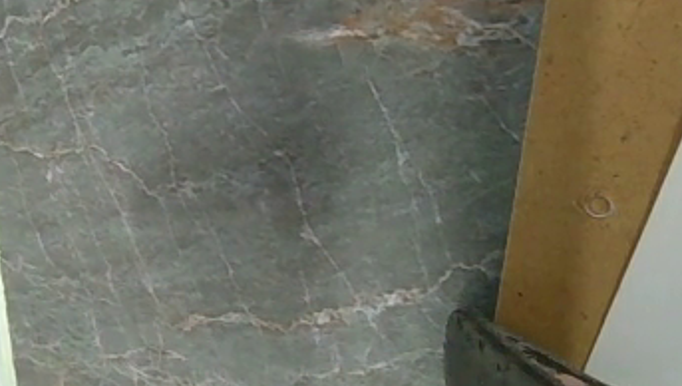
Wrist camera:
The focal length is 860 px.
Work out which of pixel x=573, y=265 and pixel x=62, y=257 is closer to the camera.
pixel x=573, y=265
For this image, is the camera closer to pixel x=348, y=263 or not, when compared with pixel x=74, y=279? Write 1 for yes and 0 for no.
1
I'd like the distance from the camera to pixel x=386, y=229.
15.5 cm
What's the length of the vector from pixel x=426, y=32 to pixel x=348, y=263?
4.5 cm
